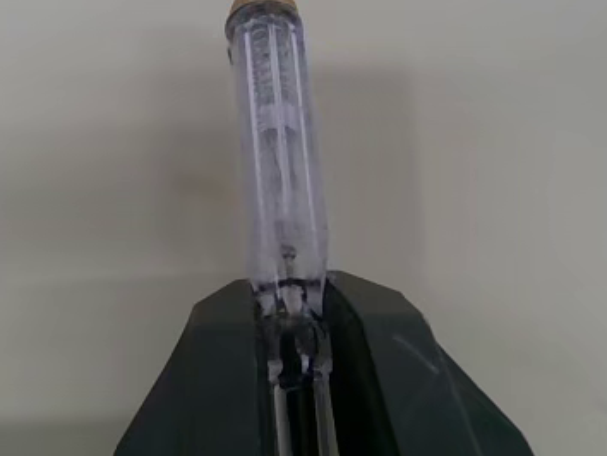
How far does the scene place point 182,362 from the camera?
7.3 cm

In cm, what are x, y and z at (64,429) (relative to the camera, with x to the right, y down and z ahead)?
(-3.4, 2.9, 9.2)

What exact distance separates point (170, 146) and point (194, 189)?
1.1 cm

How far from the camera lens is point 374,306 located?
81 mm

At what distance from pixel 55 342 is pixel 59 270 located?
0.042 feet

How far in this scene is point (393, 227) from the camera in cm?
11.8

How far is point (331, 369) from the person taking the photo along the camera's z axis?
0.09 metres

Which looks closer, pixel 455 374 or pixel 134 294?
pixel 455 374

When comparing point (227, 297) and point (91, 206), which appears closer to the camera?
point (227, 297)

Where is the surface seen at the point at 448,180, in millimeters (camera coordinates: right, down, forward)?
(26, -9, 126)

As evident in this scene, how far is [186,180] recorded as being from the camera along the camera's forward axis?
117 millimetres

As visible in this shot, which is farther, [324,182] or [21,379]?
[324,182]

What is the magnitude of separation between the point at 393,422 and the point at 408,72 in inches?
3.52

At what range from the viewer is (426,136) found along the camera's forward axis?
13.1cm

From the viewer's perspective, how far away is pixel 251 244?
9.6 centimetres

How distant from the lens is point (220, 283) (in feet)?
0.35

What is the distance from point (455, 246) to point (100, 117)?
6.8 centimetres
